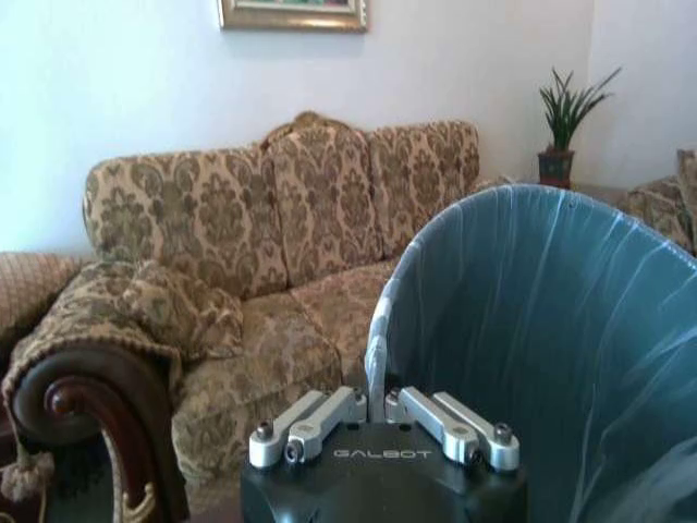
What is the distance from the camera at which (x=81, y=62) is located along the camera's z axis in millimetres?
1515

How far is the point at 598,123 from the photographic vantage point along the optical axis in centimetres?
306.7

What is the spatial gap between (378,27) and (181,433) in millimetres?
1898

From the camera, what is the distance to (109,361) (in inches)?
37.22

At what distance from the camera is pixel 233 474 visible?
3.608ft

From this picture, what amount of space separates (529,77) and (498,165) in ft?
1.874

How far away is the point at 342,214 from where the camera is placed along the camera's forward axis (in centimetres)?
182.5

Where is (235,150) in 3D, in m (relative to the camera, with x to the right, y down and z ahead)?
(-0.539, -0.391, 1.633)

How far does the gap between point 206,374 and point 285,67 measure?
1.308 m

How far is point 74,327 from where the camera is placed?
0.946 metres

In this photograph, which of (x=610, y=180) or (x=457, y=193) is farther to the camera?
(x=610, y=180)

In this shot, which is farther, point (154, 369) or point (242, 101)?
point (242, 101)

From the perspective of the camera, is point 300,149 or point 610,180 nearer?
point 300,149

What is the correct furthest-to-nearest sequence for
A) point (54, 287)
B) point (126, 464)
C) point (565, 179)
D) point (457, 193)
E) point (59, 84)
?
point (565, 179)
point (457, 193)
point (59, 84)
point (54, 287)
point (126, 464)

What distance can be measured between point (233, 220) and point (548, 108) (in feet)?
7.874

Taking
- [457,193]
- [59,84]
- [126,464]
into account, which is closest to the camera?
[126,464]

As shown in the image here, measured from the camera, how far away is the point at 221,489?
3.585ft

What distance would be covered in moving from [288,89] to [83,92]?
36.19 inches

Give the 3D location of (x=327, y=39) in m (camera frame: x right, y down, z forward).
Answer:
(-0.142, -0.939, 1.979)

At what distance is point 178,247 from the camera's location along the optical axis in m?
1.491

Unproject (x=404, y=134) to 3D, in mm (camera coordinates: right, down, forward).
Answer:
(290, -543, 1982)

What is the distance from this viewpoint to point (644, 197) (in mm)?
1607

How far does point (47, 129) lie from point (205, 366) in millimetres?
1114
